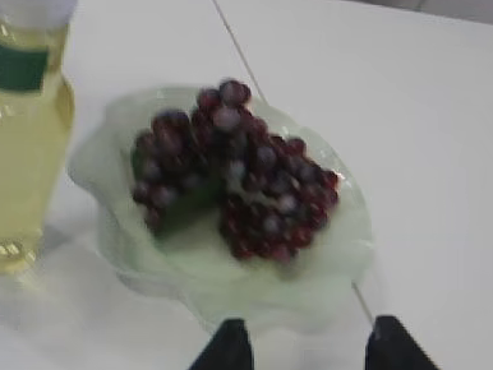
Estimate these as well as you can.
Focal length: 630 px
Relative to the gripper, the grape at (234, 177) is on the left.
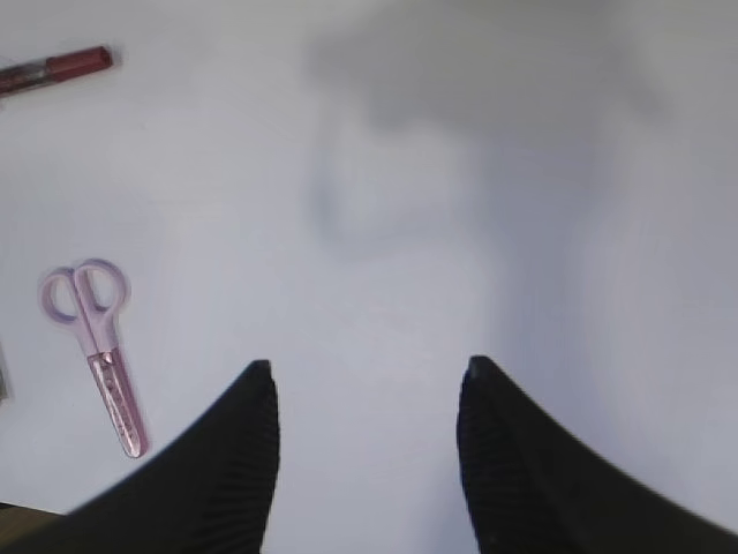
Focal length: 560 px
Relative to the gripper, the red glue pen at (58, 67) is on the left.
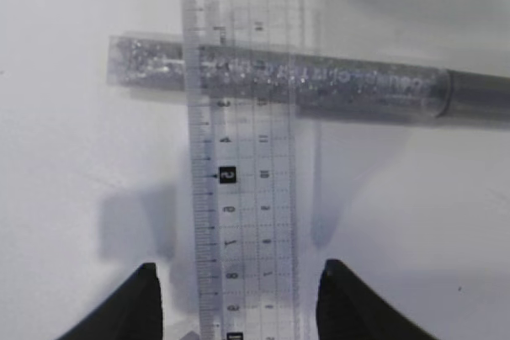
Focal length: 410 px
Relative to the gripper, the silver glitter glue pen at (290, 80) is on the right.
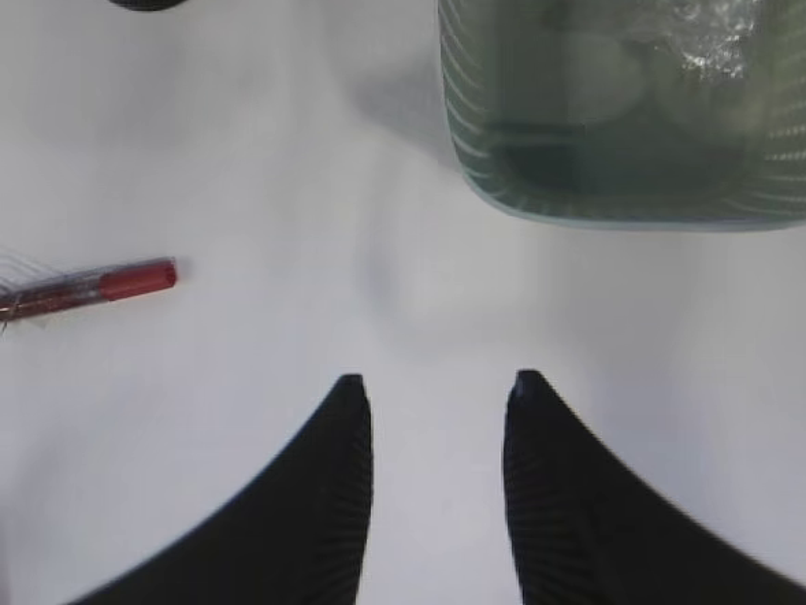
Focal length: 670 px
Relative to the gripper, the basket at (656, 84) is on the right.
